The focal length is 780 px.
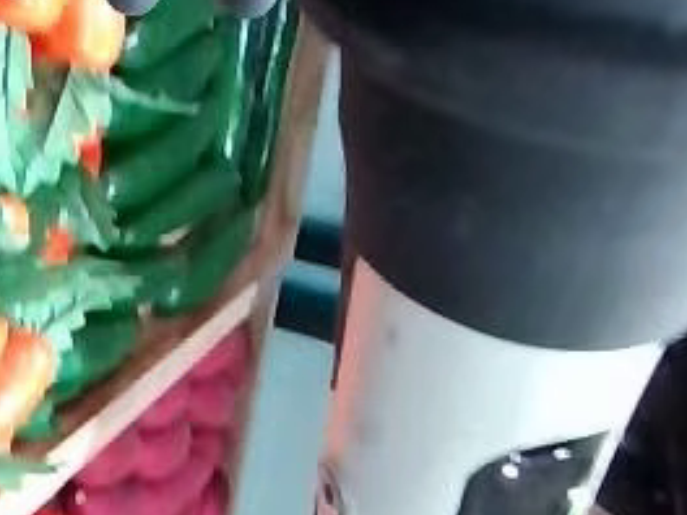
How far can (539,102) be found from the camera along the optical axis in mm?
59

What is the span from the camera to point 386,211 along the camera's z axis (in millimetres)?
72

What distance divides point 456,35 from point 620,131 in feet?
0.04

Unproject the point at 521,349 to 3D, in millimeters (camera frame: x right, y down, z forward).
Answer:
(15, 8, 73)

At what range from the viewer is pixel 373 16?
60 millimetres

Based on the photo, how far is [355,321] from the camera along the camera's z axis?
0.08m

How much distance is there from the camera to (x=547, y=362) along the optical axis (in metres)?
0.07

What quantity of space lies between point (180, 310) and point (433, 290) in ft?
1.48

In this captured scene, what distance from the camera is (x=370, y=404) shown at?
83 mm

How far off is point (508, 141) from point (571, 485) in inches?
1.60

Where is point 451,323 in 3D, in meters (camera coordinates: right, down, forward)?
(0.009, 0.006, 0.073)

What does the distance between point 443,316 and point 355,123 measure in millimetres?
19

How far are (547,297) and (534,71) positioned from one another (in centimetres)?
2.1

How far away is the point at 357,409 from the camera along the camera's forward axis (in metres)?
0.09

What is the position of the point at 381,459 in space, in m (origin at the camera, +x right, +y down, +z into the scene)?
(0.004, 0.020, 0.084)

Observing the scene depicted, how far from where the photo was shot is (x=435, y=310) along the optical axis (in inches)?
2.87

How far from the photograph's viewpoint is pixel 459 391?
7.6 centimetres

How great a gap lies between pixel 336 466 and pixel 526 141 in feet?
0.15
